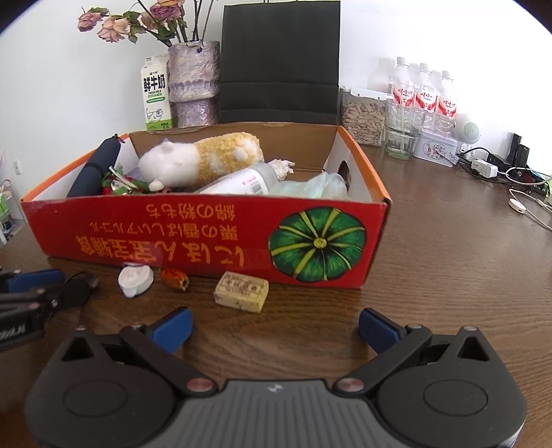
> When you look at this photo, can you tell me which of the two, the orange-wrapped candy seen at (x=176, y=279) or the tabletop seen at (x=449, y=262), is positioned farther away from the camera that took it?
the tabletop
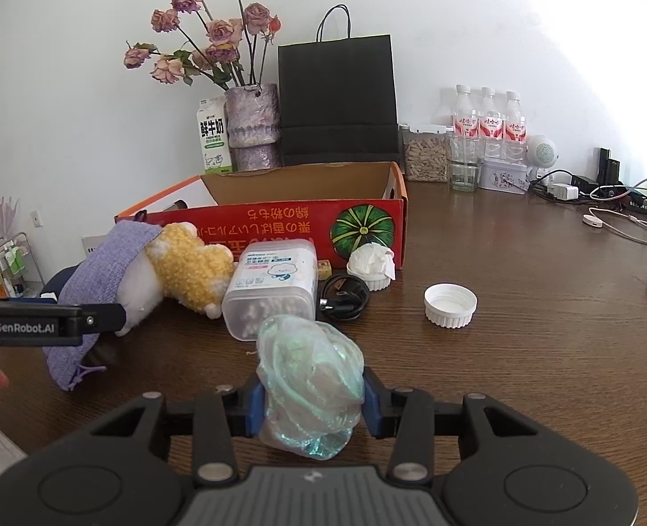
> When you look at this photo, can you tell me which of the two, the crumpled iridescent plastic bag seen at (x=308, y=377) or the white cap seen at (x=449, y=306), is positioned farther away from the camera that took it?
the white cap
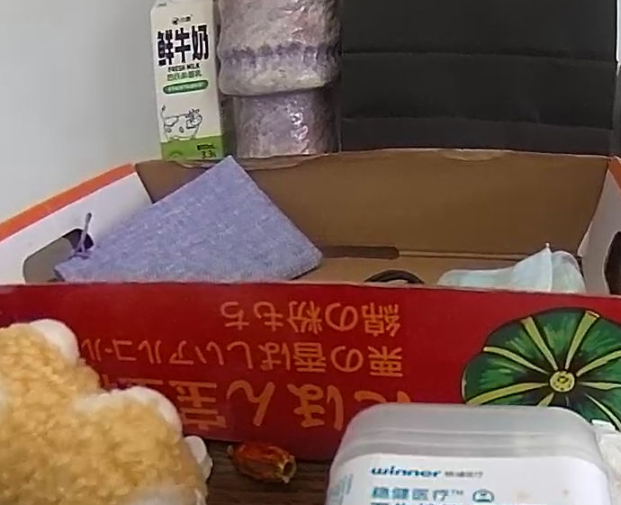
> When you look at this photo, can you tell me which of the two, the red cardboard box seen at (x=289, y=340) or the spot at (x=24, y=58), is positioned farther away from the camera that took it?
the spot at (x=24, y=58)
